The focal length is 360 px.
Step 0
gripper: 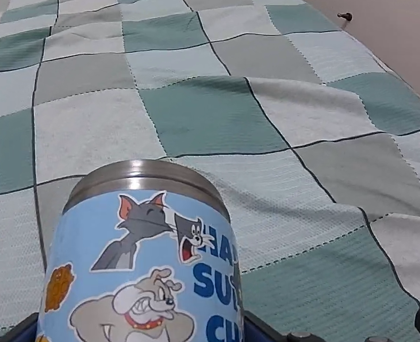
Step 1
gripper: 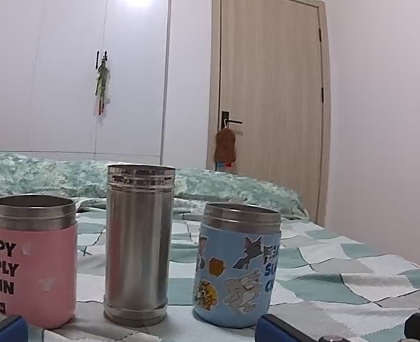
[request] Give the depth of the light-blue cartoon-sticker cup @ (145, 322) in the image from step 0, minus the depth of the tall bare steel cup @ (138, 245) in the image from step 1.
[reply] -216 mm
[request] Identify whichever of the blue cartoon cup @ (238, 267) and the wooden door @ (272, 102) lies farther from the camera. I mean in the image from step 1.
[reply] The wooden door
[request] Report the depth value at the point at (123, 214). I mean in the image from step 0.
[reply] 117 mm
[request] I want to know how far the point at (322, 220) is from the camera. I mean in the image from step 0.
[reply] 229 mm
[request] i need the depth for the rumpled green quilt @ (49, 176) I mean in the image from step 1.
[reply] 1176 mm
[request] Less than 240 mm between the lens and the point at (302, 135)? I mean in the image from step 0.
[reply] No
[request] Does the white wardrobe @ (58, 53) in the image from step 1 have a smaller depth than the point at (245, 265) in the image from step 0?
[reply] No
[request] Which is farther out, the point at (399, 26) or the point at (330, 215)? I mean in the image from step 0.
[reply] The point at (399, 26)
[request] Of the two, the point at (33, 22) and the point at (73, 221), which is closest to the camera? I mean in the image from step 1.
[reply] The point at (73, 221)
